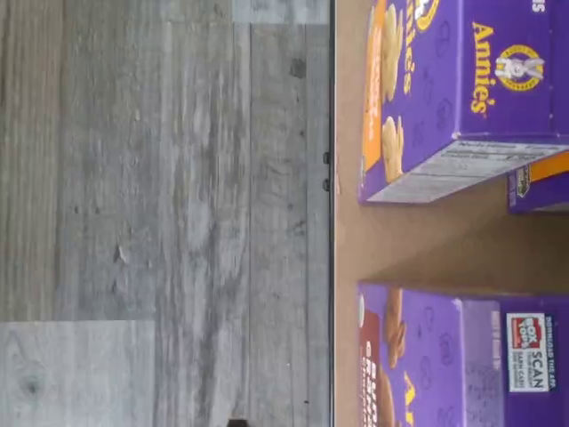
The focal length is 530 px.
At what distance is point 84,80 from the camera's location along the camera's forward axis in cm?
44.7

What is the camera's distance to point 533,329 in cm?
17.4

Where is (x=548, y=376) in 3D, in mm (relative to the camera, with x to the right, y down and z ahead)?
(82, 49, 172)

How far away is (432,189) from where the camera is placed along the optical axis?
29.9 centimetres

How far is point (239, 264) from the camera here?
1.446 feet

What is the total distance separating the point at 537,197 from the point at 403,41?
5.88 inches

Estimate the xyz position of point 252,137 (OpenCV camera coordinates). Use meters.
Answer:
(-0.033, -0.072, 0.449)

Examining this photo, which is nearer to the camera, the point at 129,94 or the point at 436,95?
the point at 436,95

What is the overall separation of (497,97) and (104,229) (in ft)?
1.124

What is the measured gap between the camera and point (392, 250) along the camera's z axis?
37.9cm

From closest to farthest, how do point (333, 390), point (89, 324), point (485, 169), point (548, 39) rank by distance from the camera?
point (548, 39) → point (485, 169) → point (333, 390) → point (89, 324)

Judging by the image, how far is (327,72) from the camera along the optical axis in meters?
0.457

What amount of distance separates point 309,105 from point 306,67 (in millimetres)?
33

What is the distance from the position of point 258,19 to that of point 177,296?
243 millimetres

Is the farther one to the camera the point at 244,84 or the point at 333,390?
the point at 244,84

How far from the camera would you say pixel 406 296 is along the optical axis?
238 mm

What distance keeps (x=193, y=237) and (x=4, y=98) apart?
0.192 metres

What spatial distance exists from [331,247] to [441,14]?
0.209 metres

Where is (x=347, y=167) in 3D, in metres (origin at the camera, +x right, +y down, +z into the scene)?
(0.039, -0.040, 0.382)

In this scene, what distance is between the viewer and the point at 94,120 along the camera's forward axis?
0.445 meters

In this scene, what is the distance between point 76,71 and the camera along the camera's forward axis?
1.470ft

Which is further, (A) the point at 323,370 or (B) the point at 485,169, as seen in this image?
(A) the point at 323,370

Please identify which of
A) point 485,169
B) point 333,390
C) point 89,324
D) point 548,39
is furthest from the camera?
point 89,324
